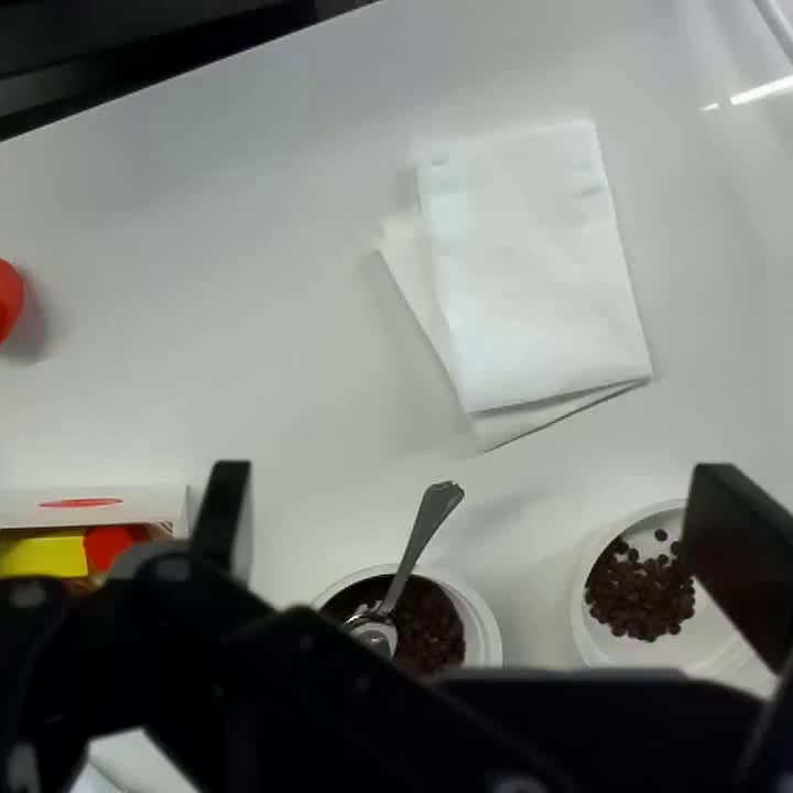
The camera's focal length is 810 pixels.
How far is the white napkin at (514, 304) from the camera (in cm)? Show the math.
True size ≈ 20.5 cm
Endpoints: (472, 137), (546, 425)
Size in pixels = √((546 - 472)² + (425 - 137)²) = 297 px
Distance = focal length · true size / size in pixels = 810 · 20.5 / 297 = 55.9 cm
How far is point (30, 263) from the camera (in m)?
0.532
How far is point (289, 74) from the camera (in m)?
0.517
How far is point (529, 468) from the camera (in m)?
0.591
